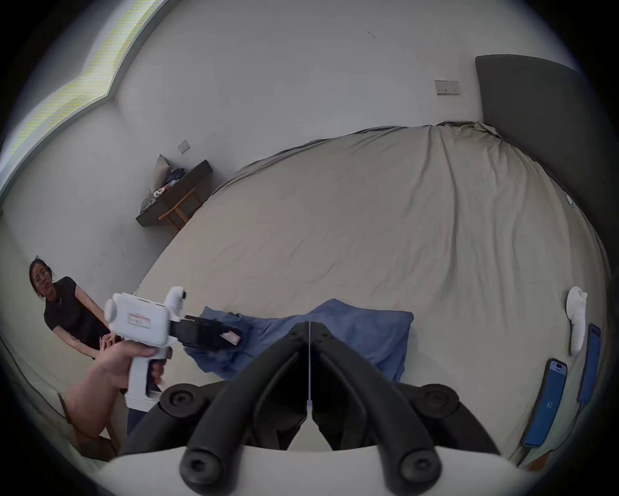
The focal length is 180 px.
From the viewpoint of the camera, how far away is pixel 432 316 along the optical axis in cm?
23.2

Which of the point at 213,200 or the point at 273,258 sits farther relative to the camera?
the point at 213,200

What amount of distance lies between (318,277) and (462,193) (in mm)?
446

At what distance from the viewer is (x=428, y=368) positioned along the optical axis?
0.184 meters

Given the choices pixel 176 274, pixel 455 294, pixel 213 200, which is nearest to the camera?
pixel 455 294

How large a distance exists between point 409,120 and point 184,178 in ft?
5.740

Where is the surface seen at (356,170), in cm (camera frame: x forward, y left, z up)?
(64.0, -17.9, 29.6)

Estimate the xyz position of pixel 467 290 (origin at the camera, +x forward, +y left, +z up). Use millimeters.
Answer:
(228, -267, -71)

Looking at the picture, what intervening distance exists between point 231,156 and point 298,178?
997mm

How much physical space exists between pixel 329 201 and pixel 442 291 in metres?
0.402

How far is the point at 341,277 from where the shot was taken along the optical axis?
1.146 ft

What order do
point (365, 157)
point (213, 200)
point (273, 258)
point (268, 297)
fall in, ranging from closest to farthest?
point (268, 297) < point (273, 258) < point (365, 157) < point (213, 200)

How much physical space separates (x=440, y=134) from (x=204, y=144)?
179.0 cm

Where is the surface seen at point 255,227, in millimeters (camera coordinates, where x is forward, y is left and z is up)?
(605, 184, 72)

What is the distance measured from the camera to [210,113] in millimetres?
1081

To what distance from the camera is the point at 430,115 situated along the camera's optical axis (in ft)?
2.601

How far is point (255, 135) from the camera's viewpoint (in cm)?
120.4

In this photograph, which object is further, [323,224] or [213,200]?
[213,200]

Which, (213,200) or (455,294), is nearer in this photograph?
(455,294)

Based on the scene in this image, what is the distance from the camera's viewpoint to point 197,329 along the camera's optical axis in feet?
0.709

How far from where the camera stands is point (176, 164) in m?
1.520

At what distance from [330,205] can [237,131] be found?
1.216 meters

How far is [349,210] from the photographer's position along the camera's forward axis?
486 millimetres
